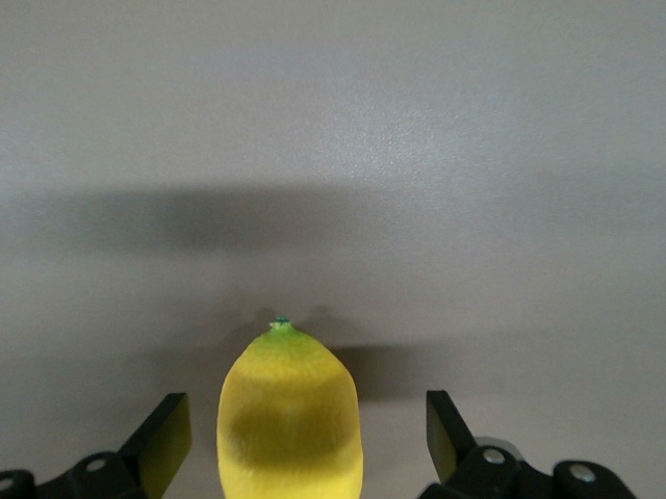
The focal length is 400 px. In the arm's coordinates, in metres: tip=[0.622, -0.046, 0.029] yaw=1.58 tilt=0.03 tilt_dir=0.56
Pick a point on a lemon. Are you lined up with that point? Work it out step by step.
Lemon: pixel (287, 415)
Where the gripper would land: (309, 397)
Gap right in the picture ≈ -0.007 m
Gap up in the picture ≈ 0.003 m
Picture right, in the arm's axes = (cos(yaw), sin(yaw)) = (cos(1.58), sin(1.58)) = (-0.009, 1.000)
Picture up, in the arm's axes = (-sin(yaw), cos(yaw)) = (-1.000, -0.009)
Move = gap right × picture right + gap up × picture up = -0.007 × (-0.009, 1.000) + 0.003 × (-1.000, -0.009) = (-0.003, -0.007) m
Goal = tip + move = (0.622, -0.046) + (-0.003, -0.007) = (0.619, -0.053) m
Distance to move = √((-0.003)² + (-0.007)²) = 0.008 m
Lined up (within 0.02 m)? 0.008 < 0.02, so yes
